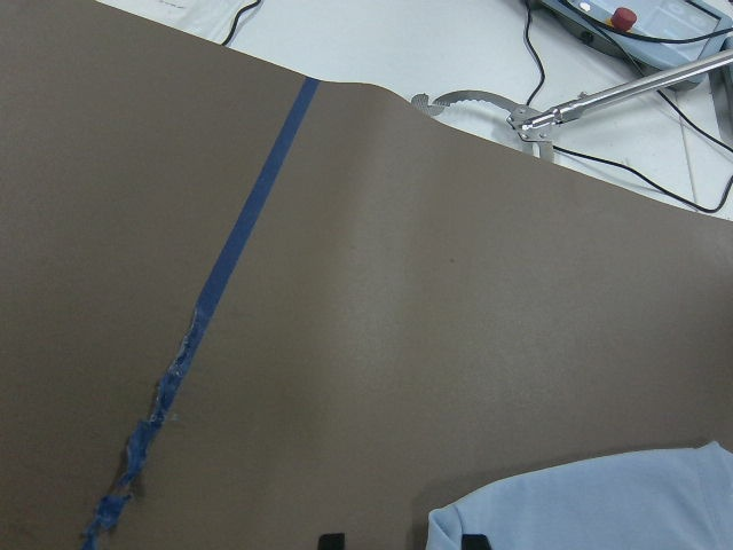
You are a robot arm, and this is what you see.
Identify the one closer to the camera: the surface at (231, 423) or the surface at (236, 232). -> The surface at (231, 423).
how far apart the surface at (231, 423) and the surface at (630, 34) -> 68.4 cm.
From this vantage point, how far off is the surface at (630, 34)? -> 66.3 cm.
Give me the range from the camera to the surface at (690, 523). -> 26.6 cm.
